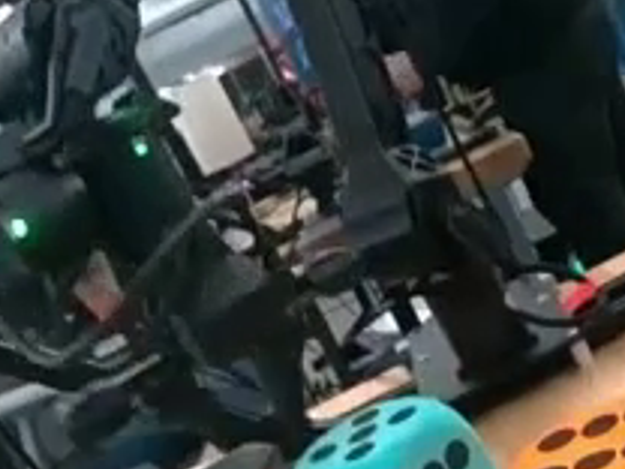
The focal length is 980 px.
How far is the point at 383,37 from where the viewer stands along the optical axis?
686 millimetres

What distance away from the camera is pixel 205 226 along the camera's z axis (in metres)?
0.53

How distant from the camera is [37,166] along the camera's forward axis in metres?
0.50

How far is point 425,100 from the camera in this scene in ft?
2.25

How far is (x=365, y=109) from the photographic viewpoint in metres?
0.64

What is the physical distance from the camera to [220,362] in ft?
1.75

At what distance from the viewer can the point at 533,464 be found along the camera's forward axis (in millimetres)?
374

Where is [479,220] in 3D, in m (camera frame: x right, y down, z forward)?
(0.114, -0.009, 0.656)

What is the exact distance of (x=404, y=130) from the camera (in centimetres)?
67.1

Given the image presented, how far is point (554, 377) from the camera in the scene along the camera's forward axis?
664mm

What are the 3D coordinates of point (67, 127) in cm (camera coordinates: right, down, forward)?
(-11.5, -5.0, 50.3)
